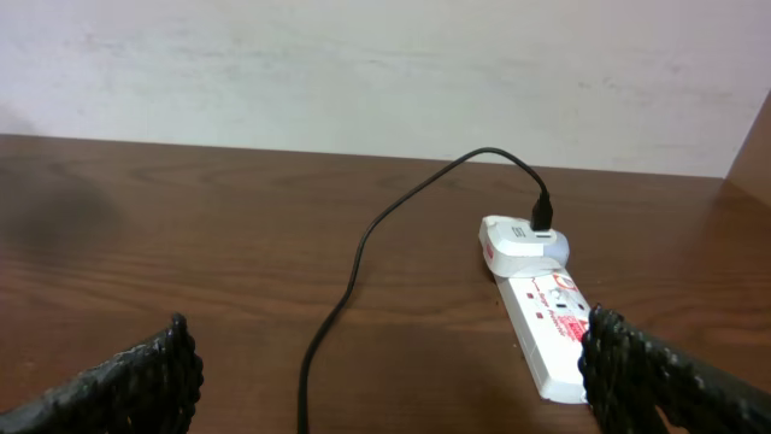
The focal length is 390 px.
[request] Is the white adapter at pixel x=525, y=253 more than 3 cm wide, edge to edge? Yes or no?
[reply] yes
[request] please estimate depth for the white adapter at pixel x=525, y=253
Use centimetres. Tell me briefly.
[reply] Its depth is about 32.9 cm.
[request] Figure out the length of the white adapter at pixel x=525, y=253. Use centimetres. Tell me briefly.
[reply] Around 15.2 cm, longest side.
